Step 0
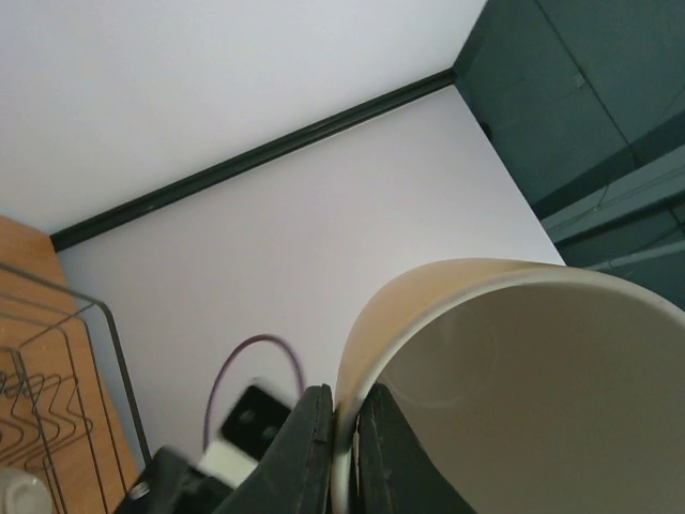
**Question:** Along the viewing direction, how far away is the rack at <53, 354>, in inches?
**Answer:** 26.1 inches

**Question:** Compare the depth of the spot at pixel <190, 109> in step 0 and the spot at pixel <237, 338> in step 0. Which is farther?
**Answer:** the spot at pixel <237, 338> in step 0

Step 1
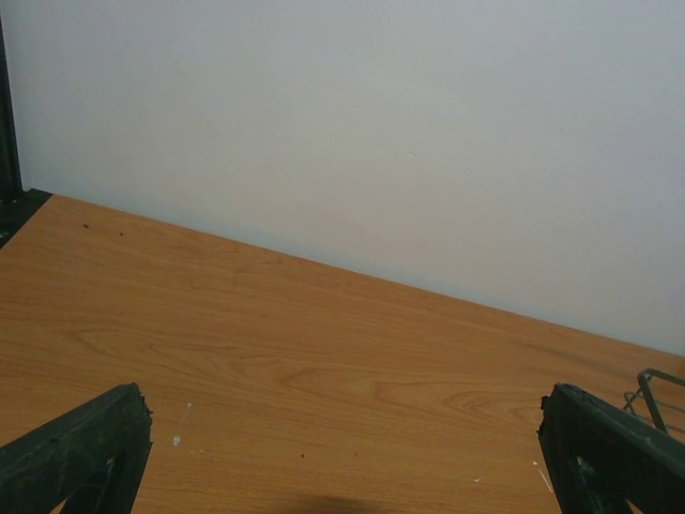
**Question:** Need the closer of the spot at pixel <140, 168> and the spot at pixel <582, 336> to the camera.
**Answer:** the spot at pixel <140, 168>

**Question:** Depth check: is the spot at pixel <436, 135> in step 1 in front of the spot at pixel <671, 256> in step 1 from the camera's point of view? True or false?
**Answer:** true

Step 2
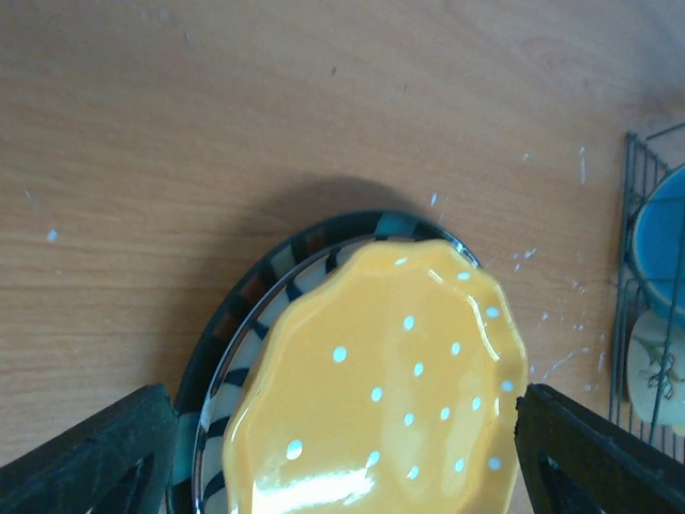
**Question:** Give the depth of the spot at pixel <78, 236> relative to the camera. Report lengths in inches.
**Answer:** 6.6 inches

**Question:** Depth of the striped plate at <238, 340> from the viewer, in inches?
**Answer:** 6.6 inches

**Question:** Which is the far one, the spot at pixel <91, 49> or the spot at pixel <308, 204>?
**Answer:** the spot at pixel <308, 204>

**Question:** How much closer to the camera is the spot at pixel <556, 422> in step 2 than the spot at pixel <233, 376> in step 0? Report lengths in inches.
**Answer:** 29.3 inches

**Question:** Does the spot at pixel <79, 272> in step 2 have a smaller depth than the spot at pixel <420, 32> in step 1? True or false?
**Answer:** true

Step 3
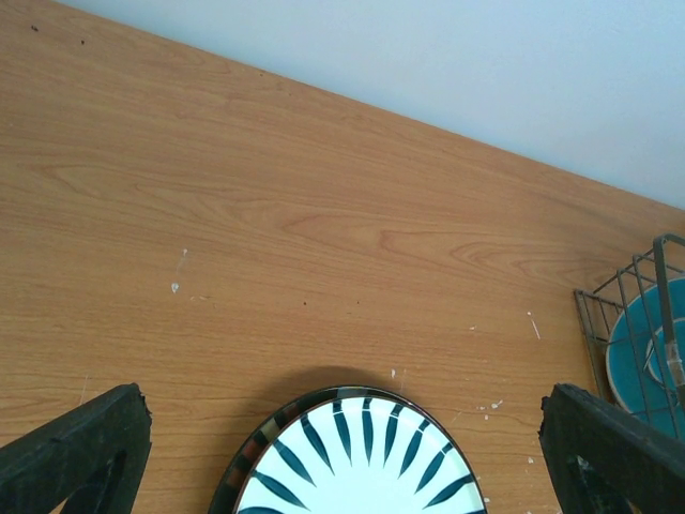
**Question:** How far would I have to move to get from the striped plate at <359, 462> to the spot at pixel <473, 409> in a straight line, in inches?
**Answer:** 5.7 inches

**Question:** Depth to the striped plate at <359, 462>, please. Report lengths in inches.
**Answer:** 12.4 inches

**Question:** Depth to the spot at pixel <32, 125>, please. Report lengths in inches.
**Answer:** 13.9 inches

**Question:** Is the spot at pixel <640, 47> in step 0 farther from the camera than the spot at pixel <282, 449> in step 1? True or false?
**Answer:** true

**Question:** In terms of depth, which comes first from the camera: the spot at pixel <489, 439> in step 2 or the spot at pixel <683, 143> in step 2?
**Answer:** the spot at pixel <489, 439> in step 2

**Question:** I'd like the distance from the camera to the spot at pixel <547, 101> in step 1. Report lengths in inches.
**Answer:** 18.9 inches

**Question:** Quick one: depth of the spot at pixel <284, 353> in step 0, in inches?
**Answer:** 33.0 inches

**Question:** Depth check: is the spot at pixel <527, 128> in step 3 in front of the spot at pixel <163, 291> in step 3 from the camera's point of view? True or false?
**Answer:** false

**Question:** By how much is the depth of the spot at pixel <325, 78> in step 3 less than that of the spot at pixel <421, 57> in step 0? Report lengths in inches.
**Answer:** 13.8 inches

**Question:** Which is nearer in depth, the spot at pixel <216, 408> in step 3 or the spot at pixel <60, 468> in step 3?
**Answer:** the spot at pixel <60, 468> in step 3

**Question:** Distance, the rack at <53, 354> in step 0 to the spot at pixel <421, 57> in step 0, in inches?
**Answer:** 34.3 inches

